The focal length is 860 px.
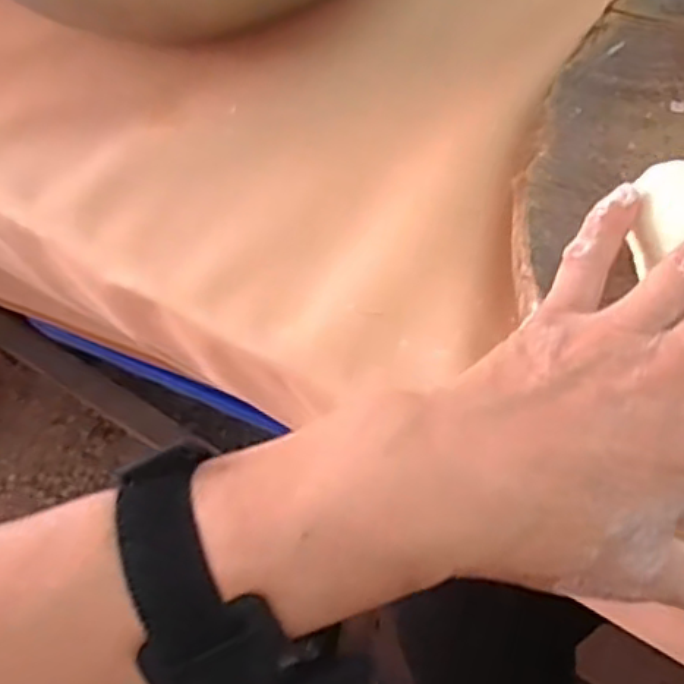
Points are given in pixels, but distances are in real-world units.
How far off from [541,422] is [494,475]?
0.021m

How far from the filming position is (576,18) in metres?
0.439

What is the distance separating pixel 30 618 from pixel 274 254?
0.216 meters

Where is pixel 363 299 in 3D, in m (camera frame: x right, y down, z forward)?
(0.011, -0.019, 0.379)

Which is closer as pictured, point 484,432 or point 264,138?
point 484,432

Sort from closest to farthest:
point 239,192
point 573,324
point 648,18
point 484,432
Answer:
point 484,432, point 573,324, point 648,18, point 239,192

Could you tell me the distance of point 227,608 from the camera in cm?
22.9

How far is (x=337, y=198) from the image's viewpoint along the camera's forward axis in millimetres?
409

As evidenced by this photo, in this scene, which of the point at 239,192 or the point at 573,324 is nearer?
the point at 573,324

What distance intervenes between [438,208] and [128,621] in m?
0.233

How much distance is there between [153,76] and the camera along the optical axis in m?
0.459

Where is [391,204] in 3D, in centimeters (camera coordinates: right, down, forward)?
(2.4, -6.5, 39.8)

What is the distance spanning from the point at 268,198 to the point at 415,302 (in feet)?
0.318

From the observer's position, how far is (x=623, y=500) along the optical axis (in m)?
0.237

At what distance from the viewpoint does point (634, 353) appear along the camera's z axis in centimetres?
25.1

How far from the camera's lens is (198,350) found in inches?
16.44

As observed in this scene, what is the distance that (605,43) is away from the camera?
379mm

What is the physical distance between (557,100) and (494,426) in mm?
191

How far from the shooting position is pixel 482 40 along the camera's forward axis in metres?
0.440

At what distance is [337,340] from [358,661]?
0.474ft

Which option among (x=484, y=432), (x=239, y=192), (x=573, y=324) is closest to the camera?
(x=484, y=432)

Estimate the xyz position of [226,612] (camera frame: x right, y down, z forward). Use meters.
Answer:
(-0.029, 0.069, 0.230)
